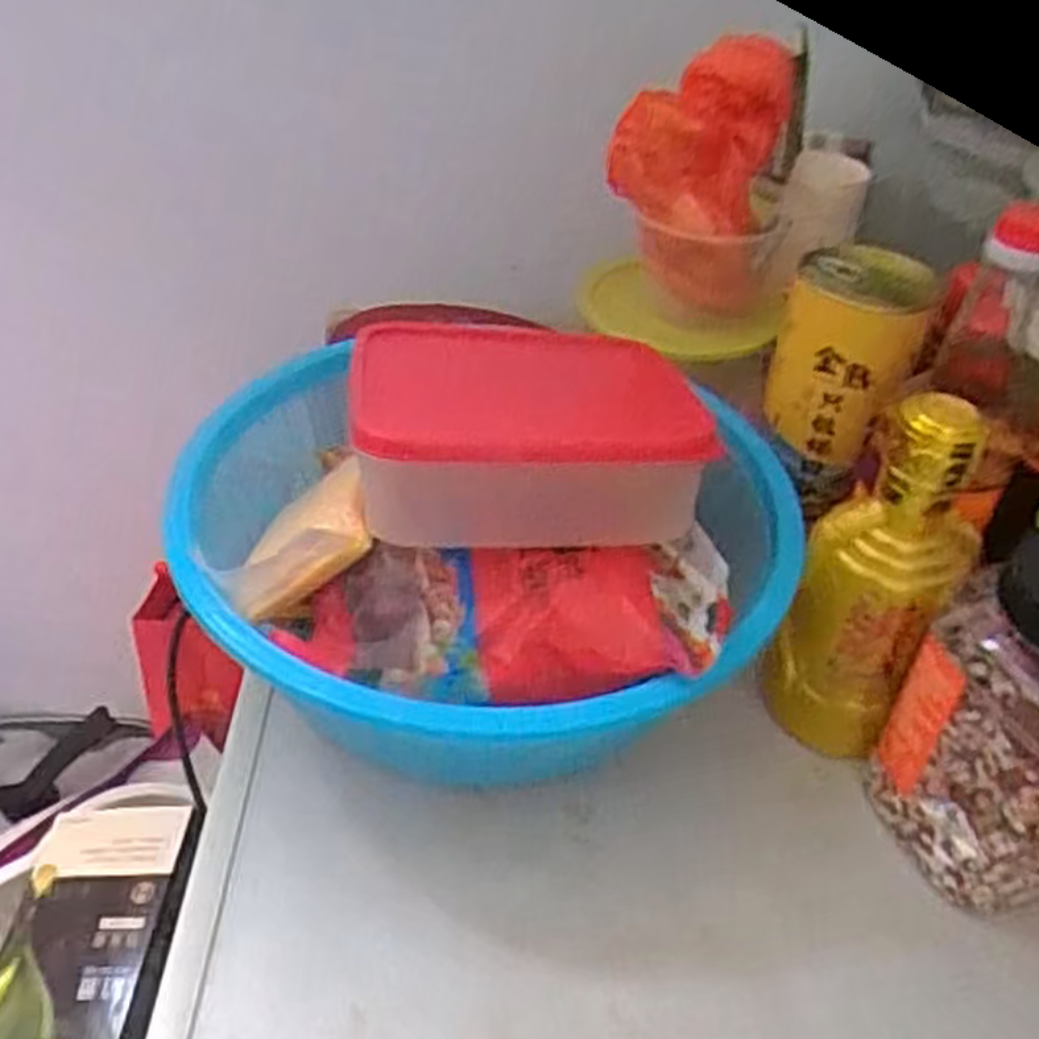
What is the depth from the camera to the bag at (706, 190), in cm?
66.3
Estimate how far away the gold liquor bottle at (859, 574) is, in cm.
54.3
